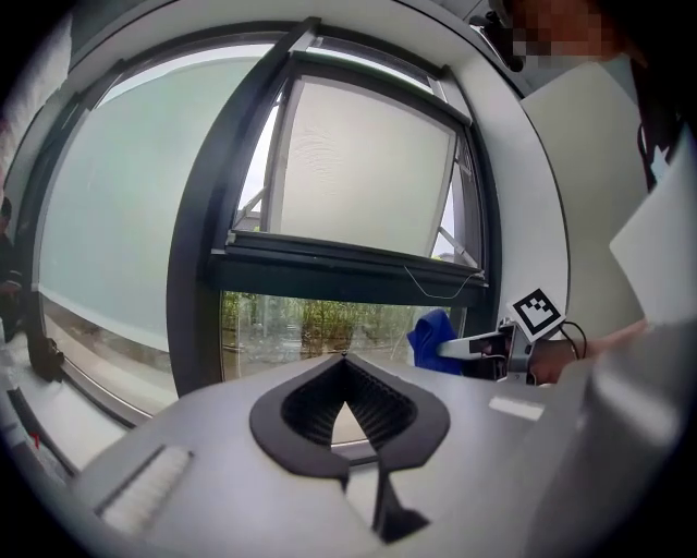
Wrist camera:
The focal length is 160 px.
Looking at this photo, would you say the spot at pixel (393, 138) is nearer to the camera than the blue cloth at pixel (432, 338)? Yes or no? no
Now find how far the blue cloth at pixel (432, 338) is from the spot at pixel (237, 245). 15.8 inches
what is distance of the spot at pixel (383, 195) to the camera 24.7 inches
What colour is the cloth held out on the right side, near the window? The cloth is blue.
The spot at pixel (467, 327): how much farther than the spot at pixel (237, 245)? 10.4 inches
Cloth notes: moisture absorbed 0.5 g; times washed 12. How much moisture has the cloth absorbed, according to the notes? 0.5 g
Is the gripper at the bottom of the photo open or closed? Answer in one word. Closed
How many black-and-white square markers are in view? There is one black-and-white square marker.
